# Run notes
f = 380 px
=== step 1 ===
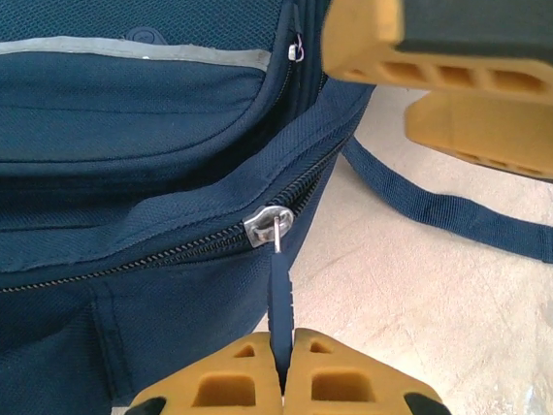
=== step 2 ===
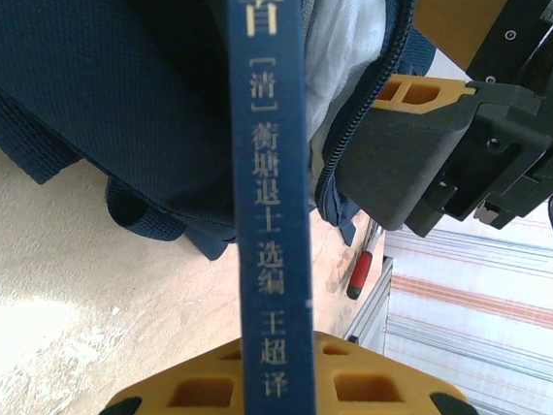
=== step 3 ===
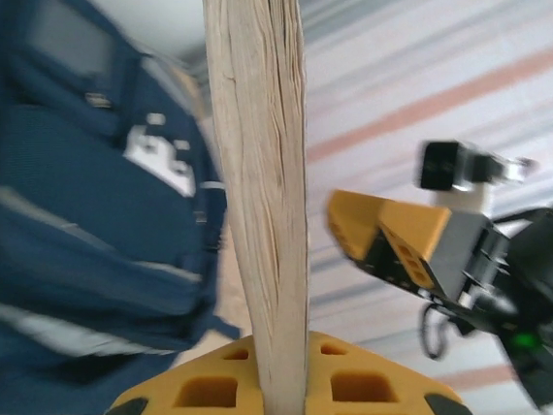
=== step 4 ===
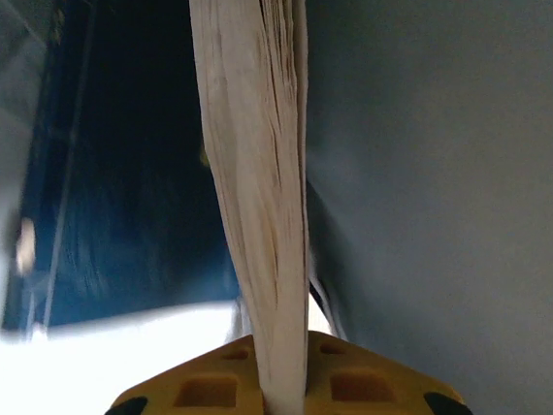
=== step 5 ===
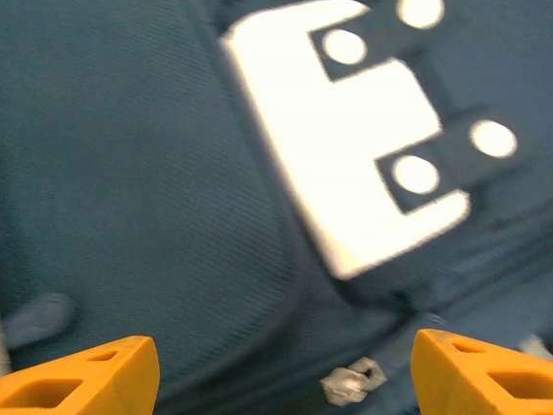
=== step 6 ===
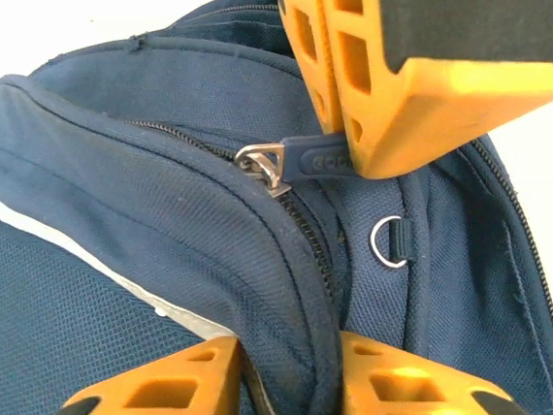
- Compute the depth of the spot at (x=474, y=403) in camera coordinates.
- 2.3 inches.
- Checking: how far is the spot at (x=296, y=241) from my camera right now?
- 3.1 inches.
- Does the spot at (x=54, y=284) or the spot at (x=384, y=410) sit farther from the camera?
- The spot at (x=54, y=284).
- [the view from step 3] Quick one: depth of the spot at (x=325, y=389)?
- 2.6 inches.
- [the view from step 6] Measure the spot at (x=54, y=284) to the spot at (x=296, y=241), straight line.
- 3.9 inches.
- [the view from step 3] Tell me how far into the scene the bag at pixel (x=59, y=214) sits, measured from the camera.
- 11.7 inches.
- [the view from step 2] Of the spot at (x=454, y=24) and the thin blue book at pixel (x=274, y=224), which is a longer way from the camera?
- The spot at (x=454, y=24).
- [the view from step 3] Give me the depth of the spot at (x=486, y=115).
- 26.8 inches.
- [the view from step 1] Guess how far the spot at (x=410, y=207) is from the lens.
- 8.8 inches.
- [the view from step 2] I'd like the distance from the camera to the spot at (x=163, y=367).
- 7.7 inches.
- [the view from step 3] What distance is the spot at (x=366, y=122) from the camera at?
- 29.6 inches.
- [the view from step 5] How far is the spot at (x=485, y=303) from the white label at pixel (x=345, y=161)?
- 3.1 inches.
